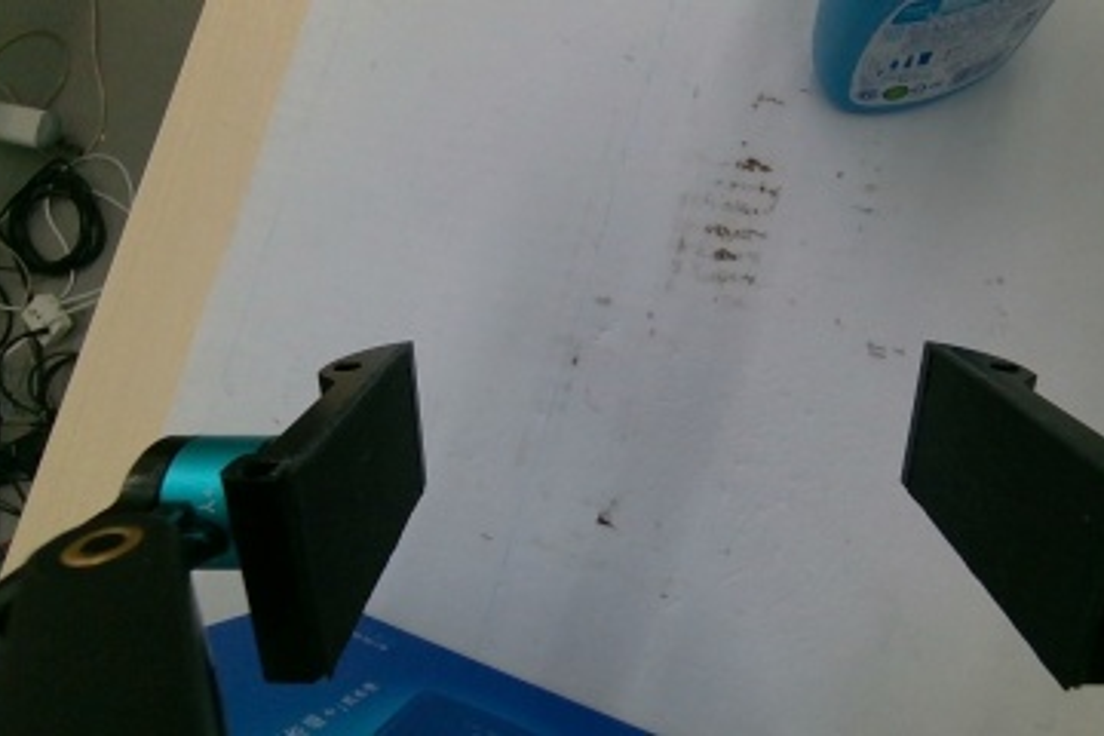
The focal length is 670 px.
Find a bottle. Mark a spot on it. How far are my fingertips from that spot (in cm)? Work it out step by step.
Where the fingertips would meet: at (664, 412), depth ≈ 11.4 cm
Bottle: at (903, 50), depth ≈ 25.7 cm
Forward = object depth - fingertip depth = 25.7 - 11.4 = 14.3 cm
Right of the fingertips ≈ 10.5 cm
Down from the fingertips ≈ -13.1 cm
Distance = sqrt(forward^2 + right^2 + down^2) = sqrt(14.3^2 + 10.5^2 + (-13.1)^2) = 22.1 cm
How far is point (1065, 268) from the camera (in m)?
0.285
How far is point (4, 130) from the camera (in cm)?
115.6
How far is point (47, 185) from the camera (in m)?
1.173
